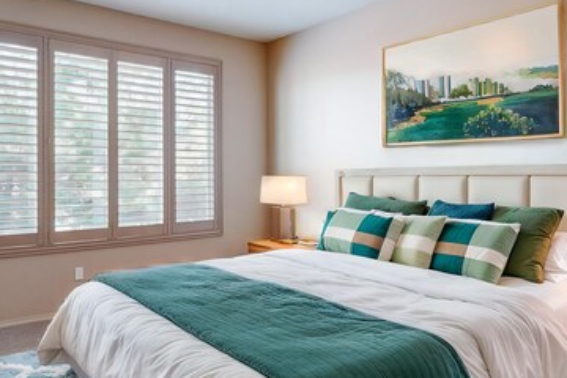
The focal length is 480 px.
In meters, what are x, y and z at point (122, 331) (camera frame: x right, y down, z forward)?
(-0.74, 0.65, 2.10)

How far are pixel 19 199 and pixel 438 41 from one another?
11.6 feet

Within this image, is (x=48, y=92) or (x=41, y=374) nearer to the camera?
(x=41, y=374)

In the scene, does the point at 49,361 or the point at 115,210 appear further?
the point at 115,210

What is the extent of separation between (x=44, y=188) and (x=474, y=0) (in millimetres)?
3610

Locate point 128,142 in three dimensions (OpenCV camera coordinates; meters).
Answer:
(-1.46, -0.44, 4.30)

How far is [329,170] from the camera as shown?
188 inches

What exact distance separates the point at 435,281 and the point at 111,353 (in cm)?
180

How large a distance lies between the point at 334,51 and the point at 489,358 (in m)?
3.30

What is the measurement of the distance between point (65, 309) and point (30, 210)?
1.44m

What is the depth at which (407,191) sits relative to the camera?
4.02 metres

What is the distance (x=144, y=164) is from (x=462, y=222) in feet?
9.01

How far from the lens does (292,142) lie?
17.1ft

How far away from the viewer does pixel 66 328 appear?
2553mm

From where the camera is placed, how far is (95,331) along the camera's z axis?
2270 mm

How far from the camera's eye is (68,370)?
2.84m

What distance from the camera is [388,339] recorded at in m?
1.91

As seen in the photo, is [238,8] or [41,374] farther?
[238,8]

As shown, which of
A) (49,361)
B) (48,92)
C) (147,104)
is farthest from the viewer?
(147,104)

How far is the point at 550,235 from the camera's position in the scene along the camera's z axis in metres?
3.11

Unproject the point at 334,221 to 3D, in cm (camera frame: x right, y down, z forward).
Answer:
(36, 24, 377)

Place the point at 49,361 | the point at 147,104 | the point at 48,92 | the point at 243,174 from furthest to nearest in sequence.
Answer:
1. the point at 243,174
2. the point at 147,104
3. the point at 48,92
4. the point at 49,361

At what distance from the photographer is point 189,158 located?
4.85 metres
